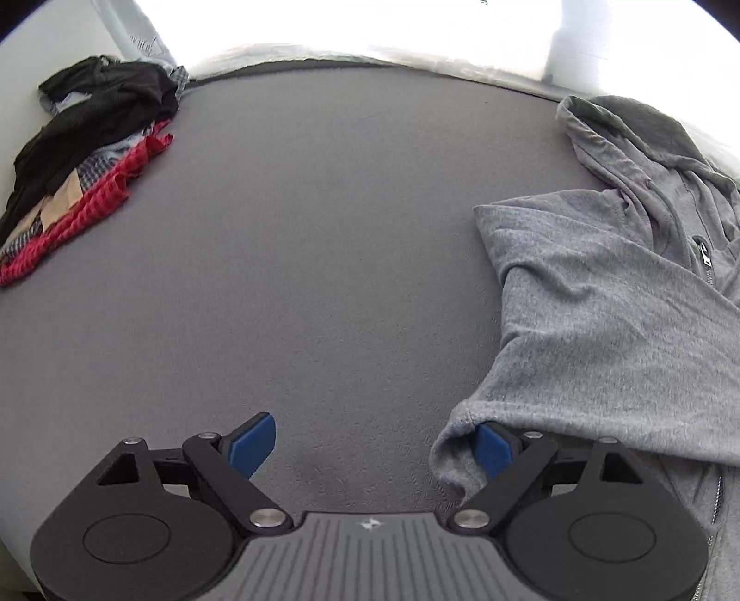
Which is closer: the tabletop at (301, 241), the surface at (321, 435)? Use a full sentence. In the depth comparison of the tabletop at (301, 241) and the surface at (321, 435), the closer one is the surface at (321, 435).
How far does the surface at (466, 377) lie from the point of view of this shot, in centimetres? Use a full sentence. The distance from the camera to the surface at (466, 377) is 17.1 centimetres.
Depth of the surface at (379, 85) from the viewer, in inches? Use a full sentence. The camera is separated from the surface at (379, 85) by 13.7 inches.
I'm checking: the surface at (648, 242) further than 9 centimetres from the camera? Yes.
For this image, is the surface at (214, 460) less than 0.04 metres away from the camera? No.
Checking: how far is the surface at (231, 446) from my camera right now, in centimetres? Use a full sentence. The range from the camera to the surface at (231, 446) is 10.1 centimetres.
